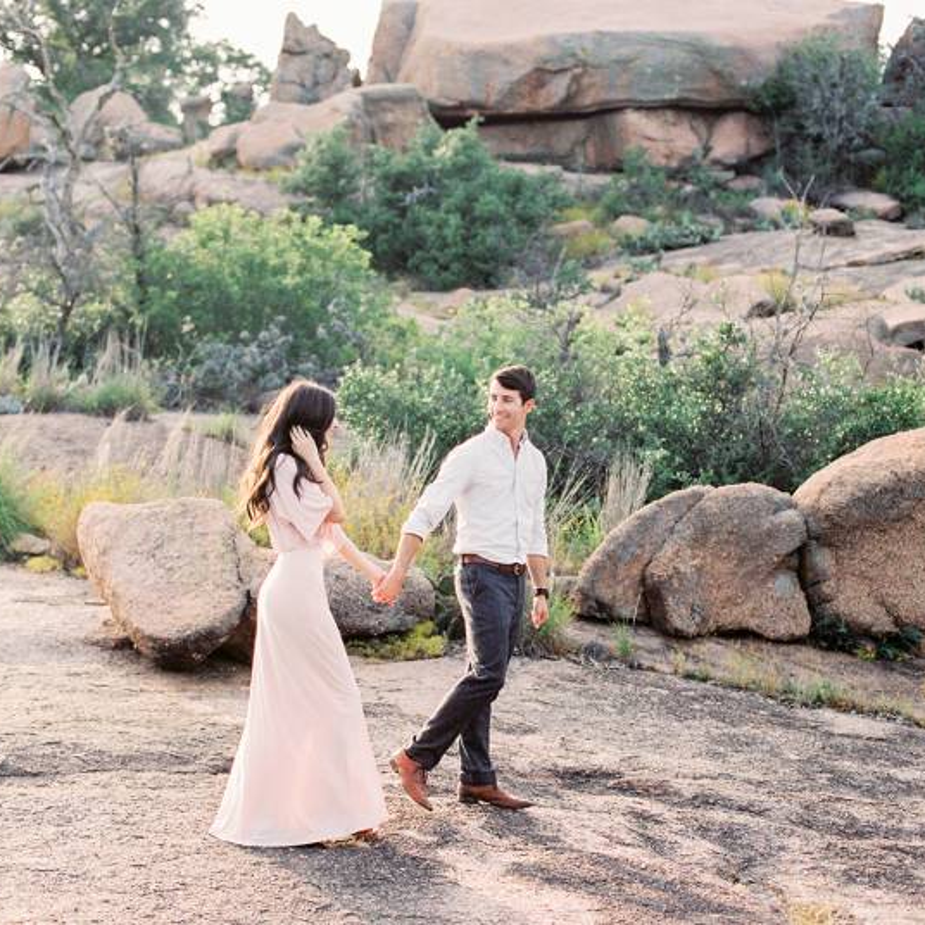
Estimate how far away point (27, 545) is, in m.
10.695
